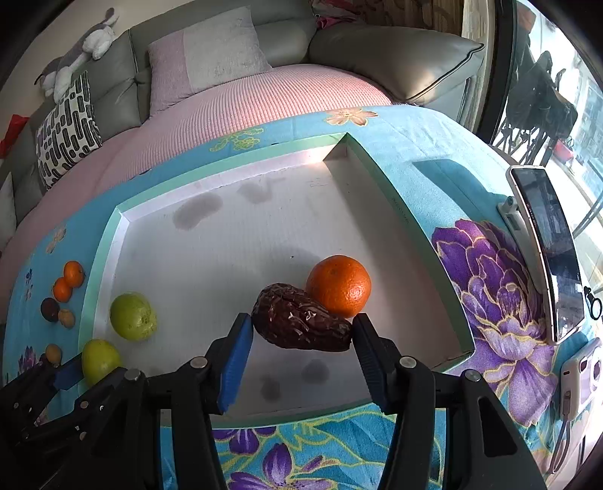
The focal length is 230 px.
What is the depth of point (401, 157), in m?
0.23
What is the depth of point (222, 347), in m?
0.09
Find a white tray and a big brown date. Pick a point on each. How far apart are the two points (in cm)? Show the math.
White tray: pixel (204, 245), depth ≈ 19.5 cm
Big brown date: pixel (292, 320), depth ≈ 10.9 cm
Offset in the image plane ≈ 9.3 cm
Depth offset = 19.5 − 10.9 = 8.6 cm
Distance = √(offset in the image plane² + depth offset²) = √(9.3² + 8.6²) = 12.7 cm
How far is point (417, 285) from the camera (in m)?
0.15
